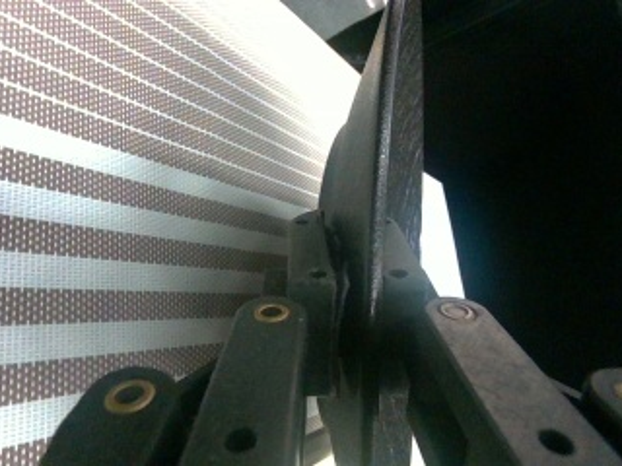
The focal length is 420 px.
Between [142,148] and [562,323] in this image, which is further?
[562,323]

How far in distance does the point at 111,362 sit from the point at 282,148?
0.17 m

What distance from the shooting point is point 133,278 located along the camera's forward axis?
16.0 cm

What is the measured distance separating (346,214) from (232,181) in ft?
0.44

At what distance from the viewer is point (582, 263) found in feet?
3.48

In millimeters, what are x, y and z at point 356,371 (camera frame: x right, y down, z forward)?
(8, 26, 79)

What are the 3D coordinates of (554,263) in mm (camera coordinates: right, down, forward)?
(622, 77, 1089)

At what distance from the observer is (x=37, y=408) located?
123 millimetres

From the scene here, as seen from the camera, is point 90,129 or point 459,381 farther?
point 90,129

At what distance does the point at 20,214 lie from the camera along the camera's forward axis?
13.1cm

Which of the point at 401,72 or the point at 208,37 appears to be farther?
the point at 208,37

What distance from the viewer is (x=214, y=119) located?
0.728 feet

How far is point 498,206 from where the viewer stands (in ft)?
3.83

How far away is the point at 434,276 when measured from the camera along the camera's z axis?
1.547ft

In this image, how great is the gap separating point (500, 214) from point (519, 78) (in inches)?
15.01

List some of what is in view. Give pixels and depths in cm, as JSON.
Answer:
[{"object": "striped placemat", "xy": [34, 195], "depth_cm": 13.6}]

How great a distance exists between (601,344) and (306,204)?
3.497 feet

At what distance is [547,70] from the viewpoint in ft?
3.76
